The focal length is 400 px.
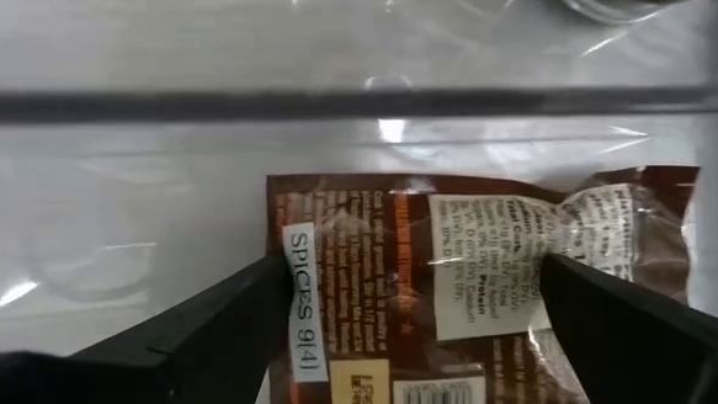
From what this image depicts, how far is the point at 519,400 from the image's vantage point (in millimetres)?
108

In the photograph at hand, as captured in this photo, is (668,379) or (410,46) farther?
(410,46)

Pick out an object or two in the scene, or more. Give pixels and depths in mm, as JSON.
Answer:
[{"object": "flat brown-red foil spice packet", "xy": [471, 288], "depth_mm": 106}]

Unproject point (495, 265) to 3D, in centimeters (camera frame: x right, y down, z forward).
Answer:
(3.7, 1.7, 10.7)

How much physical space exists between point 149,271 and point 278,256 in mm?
42

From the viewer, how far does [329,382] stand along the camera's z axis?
10.7 centimetres

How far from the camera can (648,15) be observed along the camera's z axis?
11.5cm

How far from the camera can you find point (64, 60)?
0.114 meters

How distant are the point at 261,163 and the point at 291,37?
3.8cm

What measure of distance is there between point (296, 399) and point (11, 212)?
0.313 ft

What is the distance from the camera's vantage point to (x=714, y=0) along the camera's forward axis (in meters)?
0.126

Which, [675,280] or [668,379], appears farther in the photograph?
[675,280]

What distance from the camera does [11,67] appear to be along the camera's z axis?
11.3 cm

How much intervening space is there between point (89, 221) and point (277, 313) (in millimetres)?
64

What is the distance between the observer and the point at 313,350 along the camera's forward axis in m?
0.106

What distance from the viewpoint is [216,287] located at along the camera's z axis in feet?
0.283

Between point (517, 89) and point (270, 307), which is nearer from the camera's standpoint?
point (270, 307)

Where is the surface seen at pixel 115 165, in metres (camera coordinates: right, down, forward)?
(-0.069, -0.010, 0.116)
